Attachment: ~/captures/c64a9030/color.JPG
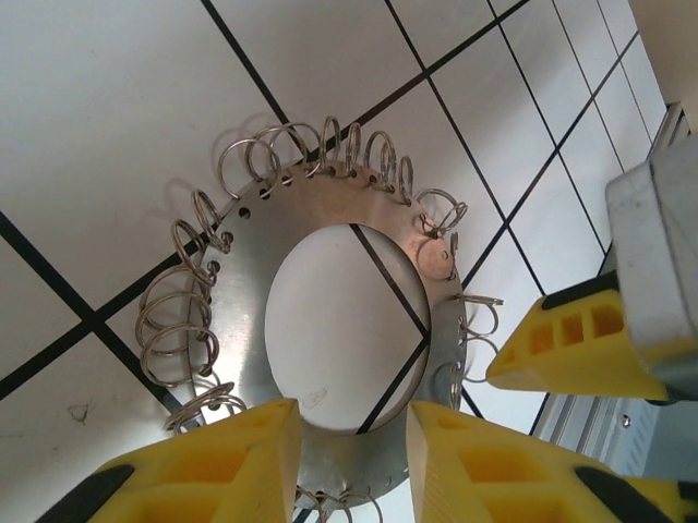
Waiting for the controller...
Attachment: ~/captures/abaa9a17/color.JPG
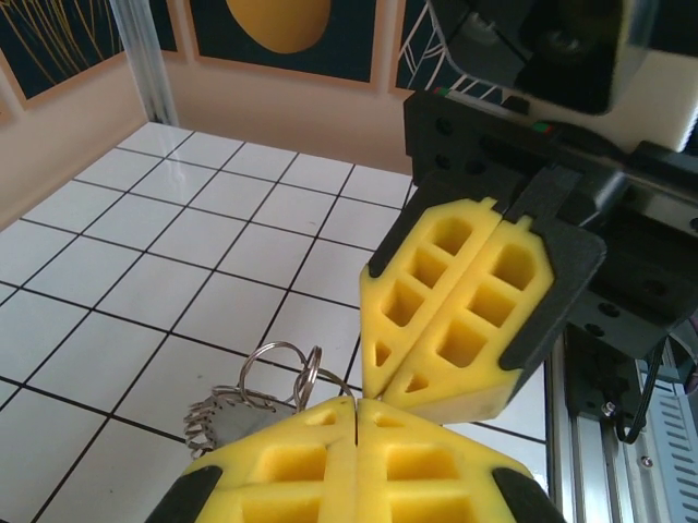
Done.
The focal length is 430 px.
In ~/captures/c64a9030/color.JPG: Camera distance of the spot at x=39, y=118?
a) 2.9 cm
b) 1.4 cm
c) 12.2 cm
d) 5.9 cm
c)

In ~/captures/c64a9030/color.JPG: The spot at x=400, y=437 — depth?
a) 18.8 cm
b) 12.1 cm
a)

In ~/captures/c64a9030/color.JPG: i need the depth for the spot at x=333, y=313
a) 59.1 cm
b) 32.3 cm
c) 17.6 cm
c)

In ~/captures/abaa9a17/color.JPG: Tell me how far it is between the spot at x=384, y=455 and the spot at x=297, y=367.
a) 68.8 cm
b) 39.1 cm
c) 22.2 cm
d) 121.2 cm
b)

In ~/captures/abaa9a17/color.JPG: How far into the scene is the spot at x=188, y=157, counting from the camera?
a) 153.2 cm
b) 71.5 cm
b)

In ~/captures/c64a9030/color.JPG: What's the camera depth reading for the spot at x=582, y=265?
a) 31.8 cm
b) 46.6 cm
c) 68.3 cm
a)

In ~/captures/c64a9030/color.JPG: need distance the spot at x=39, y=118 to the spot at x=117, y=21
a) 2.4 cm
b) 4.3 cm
b)

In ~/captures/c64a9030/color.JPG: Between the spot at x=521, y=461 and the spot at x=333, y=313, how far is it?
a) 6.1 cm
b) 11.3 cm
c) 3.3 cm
b)

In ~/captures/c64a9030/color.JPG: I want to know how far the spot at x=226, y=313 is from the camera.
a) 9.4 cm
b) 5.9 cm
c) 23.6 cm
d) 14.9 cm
d)

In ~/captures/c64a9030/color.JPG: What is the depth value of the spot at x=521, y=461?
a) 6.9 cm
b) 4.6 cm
a)

